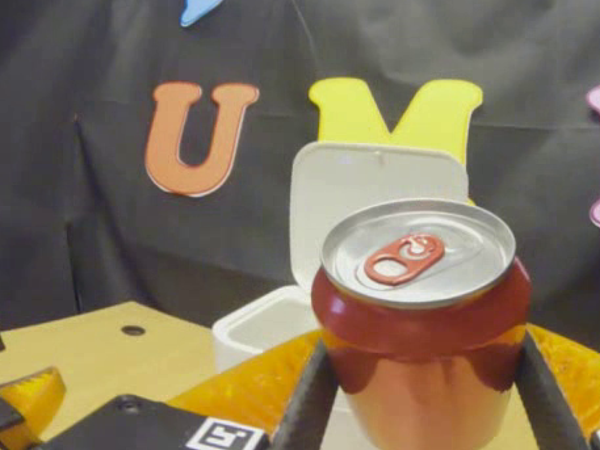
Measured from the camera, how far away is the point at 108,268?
112.5cm

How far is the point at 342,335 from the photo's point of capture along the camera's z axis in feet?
0.364

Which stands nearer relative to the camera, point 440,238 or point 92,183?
point 440,238

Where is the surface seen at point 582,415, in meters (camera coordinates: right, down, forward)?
(0.060, 0.057, 0.075)

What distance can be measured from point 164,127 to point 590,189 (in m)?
0.968

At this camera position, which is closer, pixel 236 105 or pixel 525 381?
pixel 525 381

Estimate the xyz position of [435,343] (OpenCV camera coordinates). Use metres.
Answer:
(0.031, 0.034, 0.097)

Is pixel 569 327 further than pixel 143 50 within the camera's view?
No

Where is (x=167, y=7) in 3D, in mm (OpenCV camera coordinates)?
(-444, -669, 1038)

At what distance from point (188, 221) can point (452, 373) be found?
92.6 centimetres

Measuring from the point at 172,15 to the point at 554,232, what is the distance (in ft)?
3.772

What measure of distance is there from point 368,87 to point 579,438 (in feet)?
2.662

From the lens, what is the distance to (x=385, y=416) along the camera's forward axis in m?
0.125

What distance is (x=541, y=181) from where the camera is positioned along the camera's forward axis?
2.102ft

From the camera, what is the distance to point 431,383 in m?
0.104

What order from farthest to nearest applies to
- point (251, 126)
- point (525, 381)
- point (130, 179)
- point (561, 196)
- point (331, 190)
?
point (130, 179) > point (251, 126) > point (561, 196) > point (331, 190) > point (525, 381)

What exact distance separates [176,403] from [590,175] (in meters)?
0.733

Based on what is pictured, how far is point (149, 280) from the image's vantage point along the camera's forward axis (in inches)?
41.62

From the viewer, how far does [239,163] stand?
0.918 meters

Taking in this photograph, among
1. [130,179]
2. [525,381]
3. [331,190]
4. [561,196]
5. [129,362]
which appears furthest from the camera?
[130,179]

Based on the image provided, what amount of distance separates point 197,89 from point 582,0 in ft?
2.973

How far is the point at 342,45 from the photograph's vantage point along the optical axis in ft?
2.649

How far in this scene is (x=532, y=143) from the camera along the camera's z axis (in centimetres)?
64.6
